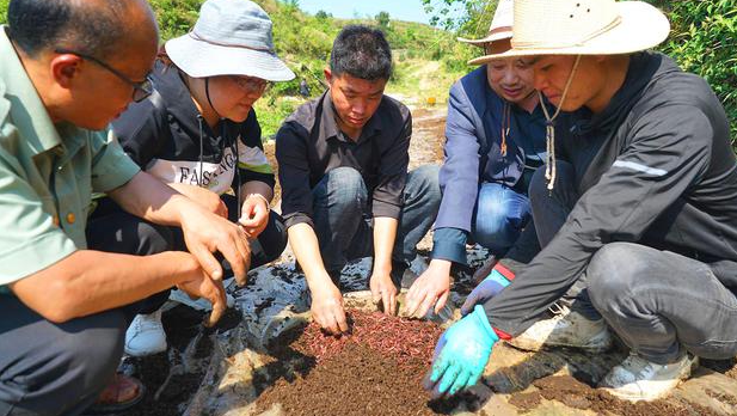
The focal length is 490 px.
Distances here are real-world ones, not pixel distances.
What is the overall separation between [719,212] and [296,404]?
1.70 meters

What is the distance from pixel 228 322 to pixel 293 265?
74 centimetres

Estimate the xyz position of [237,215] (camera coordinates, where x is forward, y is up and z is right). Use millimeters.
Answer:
(2555, -40, -683)

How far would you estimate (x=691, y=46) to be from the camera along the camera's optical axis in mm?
3511

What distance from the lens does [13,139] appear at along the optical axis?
4.14ft

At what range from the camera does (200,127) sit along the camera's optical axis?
219 centimetres

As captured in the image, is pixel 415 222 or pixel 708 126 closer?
pixel 708 126

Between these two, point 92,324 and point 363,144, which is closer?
point 92,324

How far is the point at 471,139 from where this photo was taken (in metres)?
2.69

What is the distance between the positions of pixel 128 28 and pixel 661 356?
213 centimetres

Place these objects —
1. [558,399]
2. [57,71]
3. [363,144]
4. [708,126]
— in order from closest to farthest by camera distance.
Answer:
[57,71] → [708,126] → [558,399] → [363,144]

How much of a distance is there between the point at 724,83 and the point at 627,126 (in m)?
2.53

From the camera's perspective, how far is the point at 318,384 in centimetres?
190

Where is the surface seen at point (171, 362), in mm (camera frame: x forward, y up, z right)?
(2120, -665, -847)

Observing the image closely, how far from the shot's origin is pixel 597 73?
1716 mm

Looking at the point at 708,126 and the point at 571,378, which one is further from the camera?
the point at 571,378

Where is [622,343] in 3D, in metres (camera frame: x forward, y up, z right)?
(2.19, -0.61, 1.14)

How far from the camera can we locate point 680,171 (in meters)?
1.56

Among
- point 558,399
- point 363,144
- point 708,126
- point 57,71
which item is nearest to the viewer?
point 57,71

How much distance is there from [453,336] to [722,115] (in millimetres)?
1184

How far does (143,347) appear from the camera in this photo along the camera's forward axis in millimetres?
2125

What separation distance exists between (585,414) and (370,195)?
1.57 m

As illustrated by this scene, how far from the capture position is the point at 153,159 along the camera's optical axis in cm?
218
